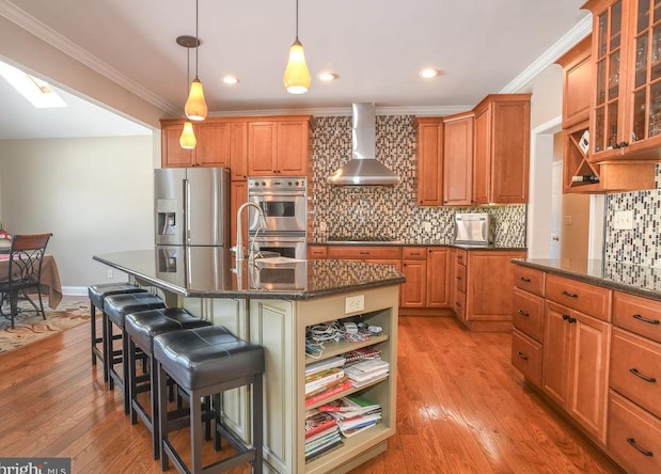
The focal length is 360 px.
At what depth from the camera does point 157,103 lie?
177 inches

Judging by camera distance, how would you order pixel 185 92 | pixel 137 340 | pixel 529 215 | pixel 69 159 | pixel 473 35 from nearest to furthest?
pixel 137 340
pixel 473 35
pixel 529 215
pixel 185 92
pixel 69 159

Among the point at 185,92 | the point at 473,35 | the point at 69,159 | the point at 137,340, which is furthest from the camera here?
the point at 69,159

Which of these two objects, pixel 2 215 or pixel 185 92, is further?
pixel 2 215

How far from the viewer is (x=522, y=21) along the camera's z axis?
2689 millimetres

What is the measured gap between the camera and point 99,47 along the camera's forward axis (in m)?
3.13

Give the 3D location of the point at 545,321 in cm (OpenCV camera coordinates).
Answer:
(130, 51, 217)

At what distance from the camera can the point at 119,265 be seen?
2166 mm

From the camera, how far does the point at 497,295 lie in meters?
3.72

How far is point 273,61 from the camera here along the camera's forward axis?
11.0 ft

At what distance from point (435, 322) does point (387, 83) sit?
273cm

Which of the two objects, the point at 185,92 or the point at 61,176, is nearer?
the point at 185,92

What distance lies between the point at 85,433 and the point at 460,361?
2.63m

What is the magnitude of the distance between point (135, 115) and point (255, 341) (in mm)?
3637

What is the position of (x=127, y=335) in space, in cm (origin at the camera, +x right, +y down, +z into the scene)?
(-116, 56, 206)

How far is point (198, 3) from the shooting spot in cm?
247

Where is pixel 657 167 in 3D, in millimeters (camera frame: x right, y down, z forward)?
(1918, -410, 2102)

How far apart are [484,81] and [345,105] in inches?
64.4

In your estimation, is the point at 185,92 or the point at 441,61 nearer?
the point at 441,61

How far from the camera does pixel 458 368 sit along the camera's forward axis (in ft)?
9.35

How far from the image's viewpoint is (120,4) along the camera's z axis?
2.50 metres

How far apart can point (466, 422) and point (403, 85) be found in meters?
3.30

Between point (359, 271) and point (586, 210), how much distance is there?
4118 millimetres
